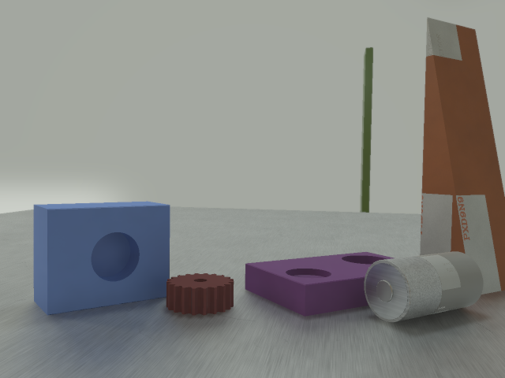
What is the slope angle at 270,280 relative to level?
90°
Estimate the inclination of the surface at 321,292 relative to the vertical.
0°
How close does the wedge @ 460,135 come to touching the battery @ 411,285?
1.2 inches
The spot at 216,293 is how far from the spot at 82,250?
3.1 inches
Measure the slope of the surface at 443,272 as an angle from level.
53°
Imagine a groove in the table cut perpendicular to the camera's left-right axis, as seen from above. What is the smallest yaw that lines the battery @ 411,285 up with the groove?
59°
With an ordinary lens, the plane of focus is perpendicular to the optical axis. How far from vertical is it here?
2°
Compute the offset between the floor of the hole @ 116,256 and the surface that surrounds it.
0.6 inches
